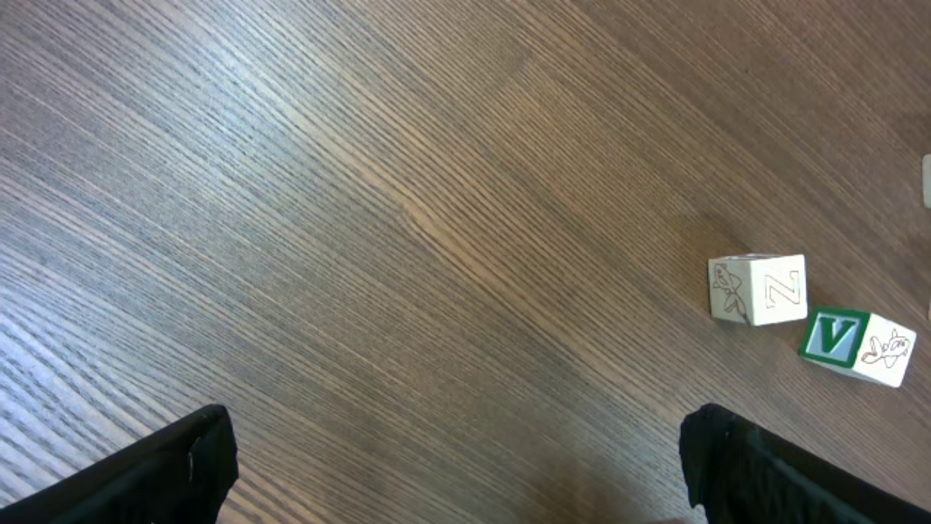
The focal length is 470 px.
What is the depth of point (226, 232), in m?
0.196
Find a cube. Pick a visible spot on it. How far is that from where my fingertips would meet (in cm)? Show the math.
Where the fingertips would meet: pixel (462, 430), depth ≈ 9.5 cm
Cube: pixel (858, 342), depth ≈ 22.4 cm
Ahead = object depth - fingertip depth = 22.4 - 9.5 = 12.9 cm
Right of the fingertips ≈ 18.9 cm
Down from the fingertips ≈ 0.5 cm
Straight-line distance = √(ahead² + right² + down²) = √(12.9² + 18.9² + 0.5²) = 22.9 cm
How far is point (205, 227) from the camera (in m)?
0.195
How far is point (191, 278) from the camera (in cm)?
19.4
